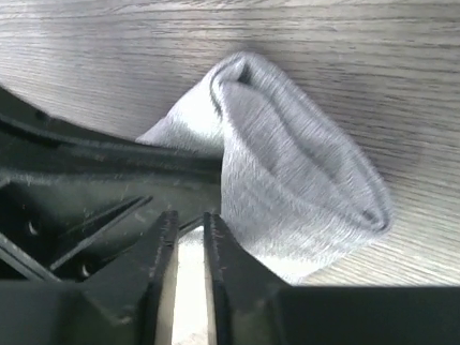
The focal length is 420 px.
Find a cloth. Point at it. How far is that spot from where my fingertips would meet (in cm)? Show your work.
Where the fingertips would meet: pixel (188, 220), depth ≈ 14.9 cm
Cloth: pixel (306, 199), depth ≈ 14.2 cm
Forward = object depth - fingertip depth = 14.2 - 14.9 = -0.7 cm
Right of the fingertips ≈ 4.0 cm
Down from the fingertips ≈ -0.8 cm
Total distance = √(forward² + right² + down²) = √((-0.7)² + 4.0² + (-0.8)²) = 4.1 cm
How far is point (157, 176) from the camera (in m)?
0.155
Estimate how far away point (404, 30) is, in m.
0.114
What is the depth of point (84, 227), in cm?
16.6
